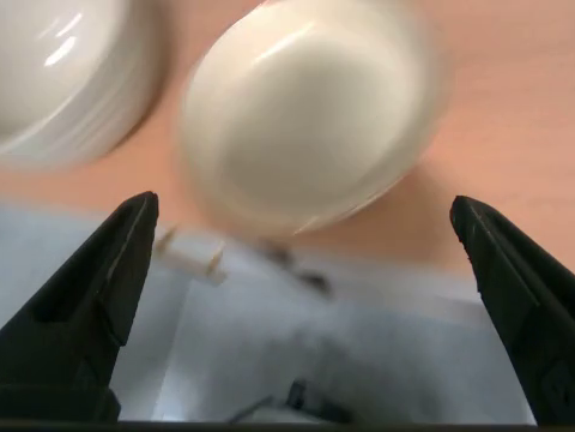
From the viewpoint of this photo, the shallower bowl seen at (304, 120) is 9.8 in away.
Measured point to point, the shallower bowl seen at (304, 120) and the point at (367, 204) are 2.9 in apart.
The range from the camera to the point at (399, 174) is 8.4 in.
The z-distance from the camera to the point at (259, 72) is 10.2 in.
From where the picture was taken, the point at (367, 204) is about 8.2 in away.
